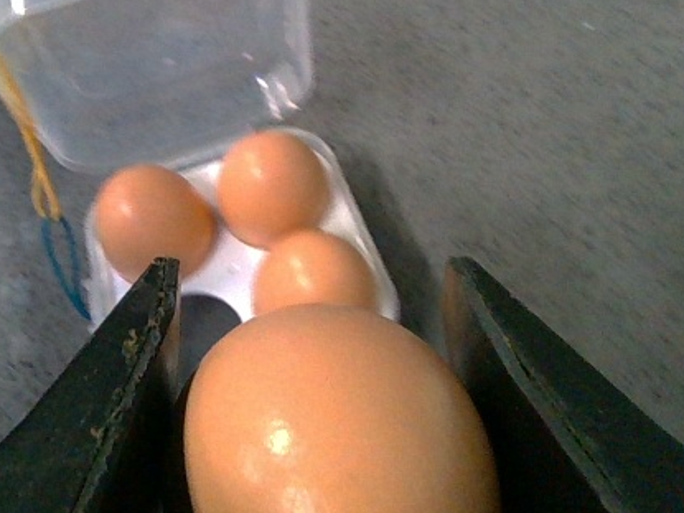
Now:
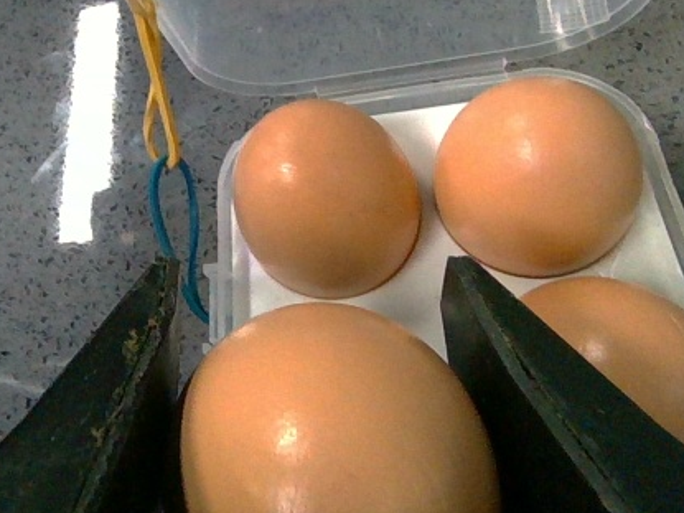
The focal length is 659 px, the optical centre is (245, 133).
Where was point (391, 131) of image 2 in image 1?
[188, 177]
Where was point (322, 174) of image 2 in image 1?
[146, 205]
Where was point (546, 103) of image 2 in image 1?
[264, 144]
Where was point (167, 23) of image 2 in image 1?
[42, 133]
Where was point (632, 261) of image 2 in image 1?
[331, 226]
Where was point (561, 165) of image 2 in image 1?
[275, 176]
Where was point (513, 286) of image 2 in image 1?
[270, 254]
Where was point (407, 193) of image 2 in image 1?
[203, 214]
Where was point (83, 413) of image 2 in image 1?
on the gripper
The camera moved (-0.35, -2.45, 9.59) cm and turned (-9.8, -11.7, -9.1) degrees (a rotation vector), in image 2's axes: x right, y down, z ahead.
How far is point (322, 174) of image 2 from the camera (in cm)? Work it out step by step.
In image 1: (146, 205)
Lens distortion: small
Without the rotation = (146, 205) rotated by (9.8, 11.7, 9.1) degrees = (280, 86)
Shift in y = 86 - 174 = -88 px
Pixels from centre = 86 - 133 = -47 px
Depth = (focal length * move down - pixels from centre * move ahead) / shift = (659 * (-2.45) - (-47) * 9.59) / (-88) = (-1614.55 - (-450.73)) / (-88) = -1163.82 / (-88) = 13.2 cm
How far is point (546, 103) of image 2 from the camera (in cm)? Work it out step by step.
In image 1: (264, 144)
Lens distortion: small
Without the rotation = (264, 144) rotated by (9.8, 11.7, 9.1) degrees = (409, 43)
Shift in x = 409 - 546 = -137 px
Pixels from centre = 409 - 245 = 164 px
Depth = (focal length * move right - pixels from centre * move ahead) / shift = (659 * (-0.35) - 164 * 9.59) / (-137) = (-230.65 - 1572.76) / (-137) = -1803.41 / (-137) = 13.2 cm
